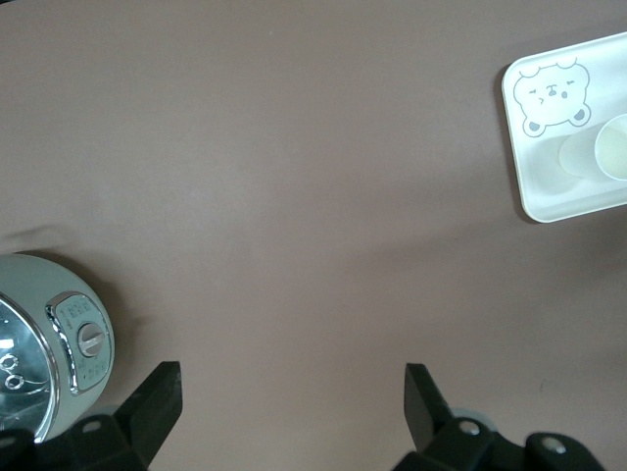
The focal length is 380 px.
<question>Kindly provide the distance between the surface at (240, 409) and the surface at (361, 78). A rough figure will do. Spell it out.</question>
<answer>four hundred ninety-nine millimetres</answer>
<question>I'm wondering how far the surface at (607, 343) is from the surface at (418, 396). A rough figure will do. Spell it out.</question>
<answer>five hundred eighty-four millimetres</answer>
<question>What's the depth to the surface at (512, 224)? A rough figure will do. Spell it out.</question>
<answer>five hundred twenty-eight millimetres</answer>
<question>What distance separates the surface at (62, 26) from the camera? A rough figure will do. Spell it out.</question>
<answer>four hundred ninety-three millimetres</answer>
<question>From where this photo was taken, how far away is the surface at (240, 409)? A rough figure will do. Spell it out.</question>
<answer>five hundred fifty-eight millimetres</answer>
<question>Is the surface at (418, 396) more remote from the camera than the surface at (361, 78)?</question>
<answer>no</answer>
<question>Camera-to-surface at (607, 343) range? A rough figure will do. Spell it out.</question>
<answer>five hundred fifty millimetres</answer>
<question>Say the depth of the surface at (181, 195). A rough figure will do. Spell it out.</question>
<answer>five hundred twenty-one millimetres</answer>
